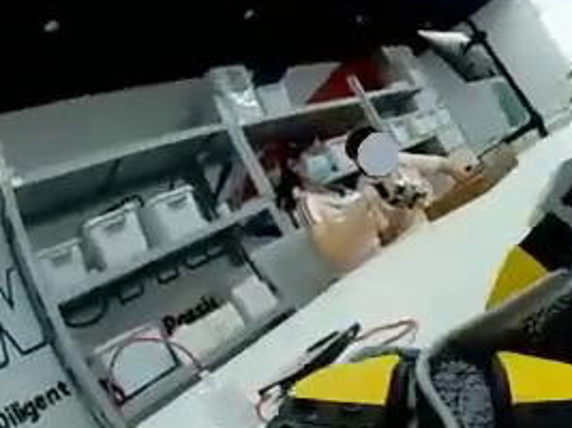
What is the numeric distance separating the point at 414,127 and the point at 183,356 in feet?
9.455

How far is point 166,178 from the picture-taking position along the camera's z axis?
2.985 m

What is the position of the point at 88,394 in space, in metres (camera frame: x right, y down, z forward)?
(-1.017, 0.858, 1.933)

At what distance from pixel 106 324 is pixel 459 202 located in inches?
80.81

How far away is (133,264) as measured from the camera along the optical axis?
2119 mm

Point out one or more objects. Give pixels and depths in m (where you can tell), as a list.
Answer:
- grey shelf rack (155, 245): 2.302 m
- white table (393, 277)

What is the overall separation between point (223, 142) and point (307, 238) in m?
1.303

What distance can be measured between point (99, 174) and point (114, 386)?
1077mm

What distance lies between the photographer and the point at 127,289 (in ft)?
8.485

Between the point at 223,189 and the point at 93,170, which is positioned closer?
the point at 93,170

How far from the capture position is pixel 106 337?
238.6 centimetres

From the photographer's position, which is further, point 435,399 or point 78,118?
point 78,118

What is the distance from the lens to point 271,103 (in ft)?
10.649

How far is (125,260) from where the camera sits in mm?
2121

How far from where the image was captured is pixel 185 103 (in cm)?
332.4

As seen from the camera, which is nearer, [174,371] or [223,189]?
[174,371]

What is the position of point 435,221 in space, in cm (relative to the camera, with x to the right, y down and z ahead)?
(47.2, 2.7, 138.2)

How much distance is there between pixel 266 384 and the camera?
620mm
